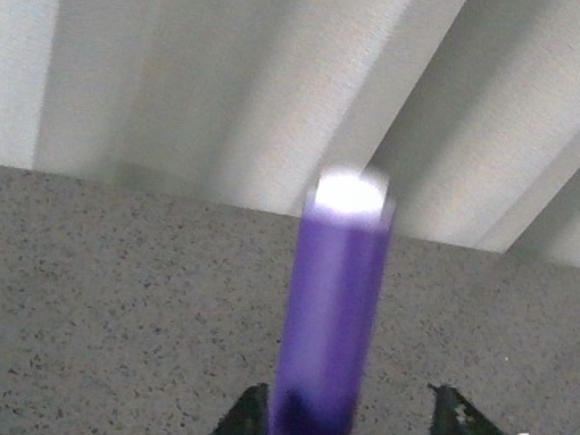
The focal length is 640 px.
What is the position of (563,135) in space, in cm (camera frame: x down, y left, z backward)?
(-5.1, -17.1, -40.2)

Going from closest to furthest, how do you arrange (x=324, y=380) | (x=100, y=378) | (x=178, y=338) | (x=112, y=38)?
1. (x=324, y=380)
2. (x=100, y=378)
3. (x=178, y=338)
4. (x=112, y=38)

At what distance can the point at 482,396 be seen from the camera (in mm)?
355

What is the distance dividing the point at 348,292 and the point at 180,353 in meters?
0.21

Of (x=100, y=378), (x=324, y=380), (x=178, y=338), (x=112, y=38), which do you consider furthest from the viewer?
(x=112, y=38)

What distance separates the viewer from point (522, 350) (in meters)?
0.41

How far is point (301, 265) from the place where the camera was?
3.60 inches

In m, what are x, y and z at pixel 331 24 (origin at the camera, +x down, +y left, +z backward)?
(-0.100, -0.021, -0.340)

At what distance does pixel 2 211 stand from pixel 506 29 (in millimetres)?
302

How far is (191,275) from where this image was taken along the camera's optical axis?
329 millimetres

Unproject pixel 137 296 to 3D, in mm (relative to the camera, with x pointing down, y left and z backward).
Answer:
(38, 73, -302)

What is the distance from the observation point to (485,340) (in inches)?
15.66

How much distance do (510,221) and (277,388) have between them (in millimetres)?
411

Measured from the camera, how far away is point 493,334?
16.02 inches

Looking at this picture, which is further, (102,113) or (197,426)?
(102,113)

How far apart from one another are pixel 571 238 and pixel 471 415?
1.639 ft

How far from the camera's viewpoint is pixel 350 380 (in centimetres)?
9.2

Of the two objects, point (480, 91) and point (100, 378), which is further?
point (480, 91)

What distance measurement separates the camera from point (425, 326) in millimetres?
383

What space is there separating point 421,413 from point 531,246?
0.26 metres

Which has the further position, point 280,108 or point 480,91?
point 480,91

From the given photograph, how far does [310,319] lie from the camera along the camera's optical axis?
90 mm

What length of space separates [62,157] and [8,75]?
0.183 feet
